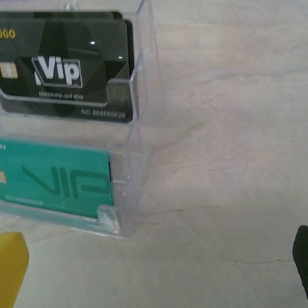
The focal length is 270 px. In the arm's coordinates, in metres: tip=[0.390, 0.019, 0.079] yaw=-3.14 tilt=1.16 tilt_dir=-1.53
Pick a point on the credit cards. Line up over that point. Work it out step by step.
Credit cards: pixel (54, 65)
Where the gripper would land: (174, 288)
Error right in the image ≈ -0.058 m
Error up in the image ≈ 0.096 m
Image right, in the arm's axes = (cos(yaw), sin(yaw)) = (cos(-3.14), sin(-3.14)) = (-1.000, -0.002)
Image up, in the arm's axes = (-sin(yaw), cos(yaw)) = (0.002, -1.000)
Move = error right × image right + error up × image up = -0.058 × (-1.000, -0.002) + 0.096 × (0.002, -1.000) = (0.058, -0.096) m
Target = tip + move = (0.390, 0.019) + (0.058, -0.096) = (0.448, -0.077) m
Length of the move = √(0.058² + (-0.096)²) = 0.112 m
Lined up before moving (within 0.02 m)? 0.112 ≥ 0.02, so no
